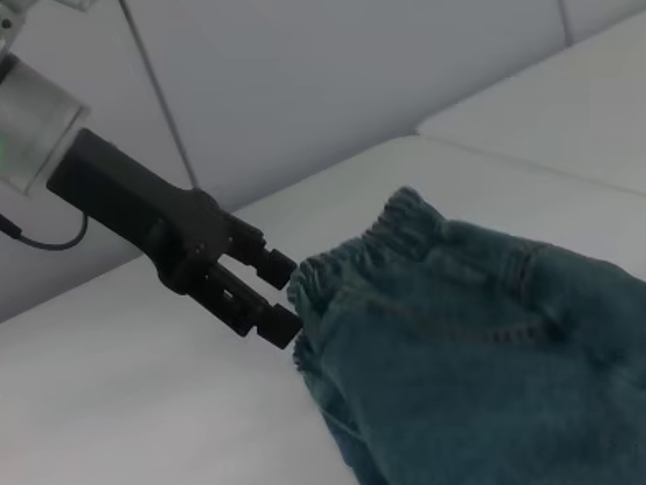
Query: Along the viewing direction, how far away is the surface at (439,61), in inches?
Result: 36.7 in
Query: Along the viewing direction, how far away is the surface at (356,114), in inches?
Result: 36.0 in
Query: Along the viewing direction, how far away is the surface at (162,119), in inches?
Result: 32.9 in
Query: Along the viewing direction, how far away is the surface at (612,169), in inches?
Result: 27.8 in
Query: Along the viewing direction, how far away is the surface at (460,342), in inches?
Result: 21.0 in
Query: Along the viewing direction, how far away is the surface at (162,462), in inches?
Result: 21.5 in
